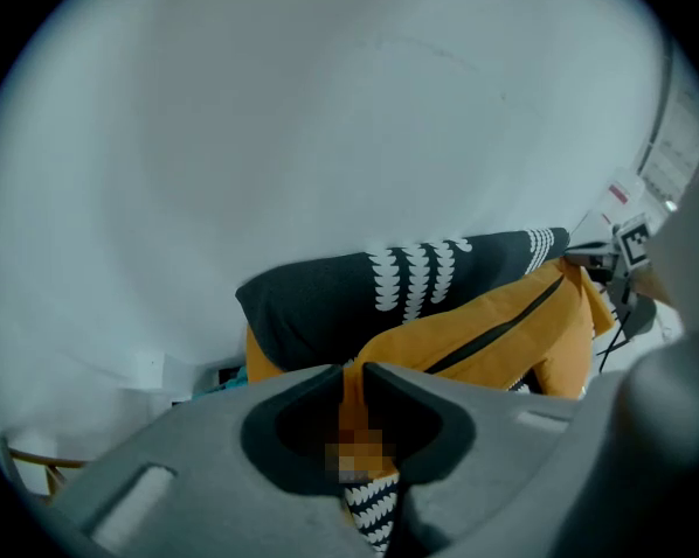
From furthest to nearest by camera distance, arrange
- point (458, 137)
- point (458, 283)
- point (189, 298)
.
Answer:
point (458, 283) → point (189, 298) → point (458, 137)

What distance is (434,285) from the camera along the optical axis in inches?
12.68

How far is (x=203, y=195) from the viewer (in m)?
0.15

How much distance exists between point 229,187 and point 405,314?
0.34 m

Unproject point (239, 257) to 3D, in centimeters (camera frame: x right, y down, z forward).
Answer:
(-15.1, -3.0, 22.0)

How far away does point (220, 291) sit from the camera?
9.75 inches

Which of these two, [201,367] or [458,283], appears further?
[201,367]

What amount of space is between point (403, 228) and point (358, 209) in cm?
9.4

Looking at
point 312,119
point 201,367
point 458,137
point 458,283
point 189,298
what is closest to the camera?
point 312,119

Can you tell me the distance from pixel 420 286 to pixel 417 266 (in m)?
0.04

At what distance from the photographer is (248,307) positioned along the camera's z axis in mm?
240

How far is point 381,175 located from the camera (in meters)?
0.20

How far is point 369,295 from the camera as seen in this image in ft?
0.92

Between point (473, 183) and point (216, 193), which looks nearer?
point (216, 193)

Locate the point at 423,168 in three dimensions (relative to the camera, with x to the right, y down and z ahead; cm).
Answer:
(9.7, -14.7, 20.1)

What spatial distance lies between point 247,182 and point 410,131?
0.19 meters

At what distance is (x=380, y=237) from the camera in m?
0.28

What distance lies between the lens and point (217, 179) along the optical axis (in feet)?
0.46

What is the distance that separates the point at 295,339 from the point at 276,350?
0.116 feet

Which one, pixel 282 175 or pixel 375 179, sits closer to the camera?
pixel 282 175

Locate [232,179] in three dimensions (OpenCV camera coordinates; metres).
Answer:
(-0.119, -0.101, 0.146)

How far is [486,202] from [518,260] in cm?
29.7

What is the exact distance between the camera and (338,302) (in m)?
0.27
